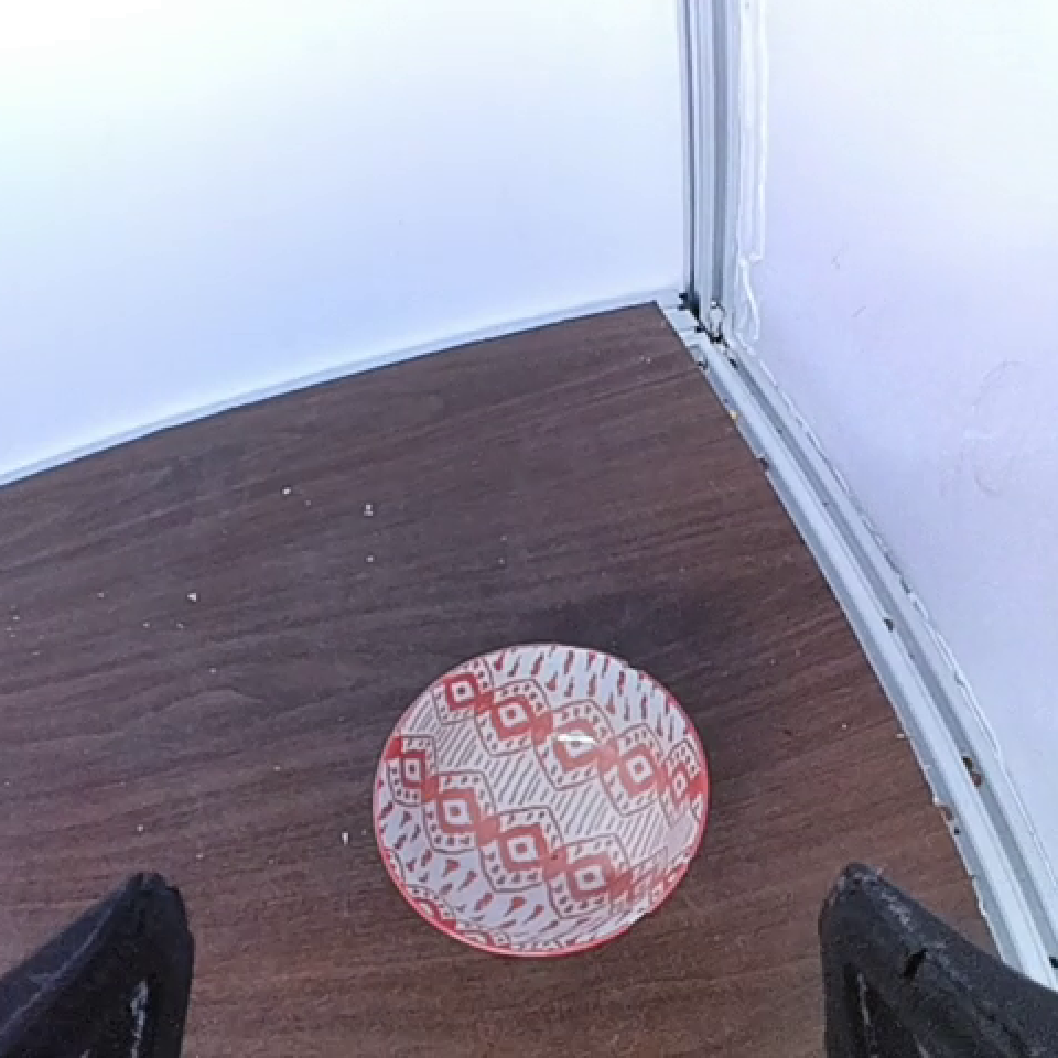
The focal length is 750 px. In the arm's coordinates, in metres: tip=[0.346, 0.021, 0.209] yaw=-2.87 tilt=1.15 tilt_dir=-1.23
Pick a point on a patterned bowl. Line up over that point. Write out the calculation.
Patterned bowl: pixel (538, 803)
Going straight down, the gripper lands at: (582, 1016)
Gap right in the image ≈ -0.012 m
Gap up in the image ≈ 0.086 m
Image right, in the arm's axes = (cos(yaw), sin(yaw)) = (cos(-2.87), sin(-2.87)) = (-0.963, -0.268)
Image up, in the arm's axes = (-sin(yaw), cos(yaw)) = (0.268, -0.963)
Move = gap right × image right + gap up × image up = -0.012 × (-0.963, -0.268) + 0.086 × (0.268, -0.963) = (0.035, -0.080) m
Goal = tip + move = (0.346, 0.021) + (0.035, -0.080) = (0.381, -0.059) m
Length of the move = √(0.035² + (-0.080)²) = 0.087 m
Lined up before the move (within 0.02 m)? 0.087 ≥ 0.02, so no
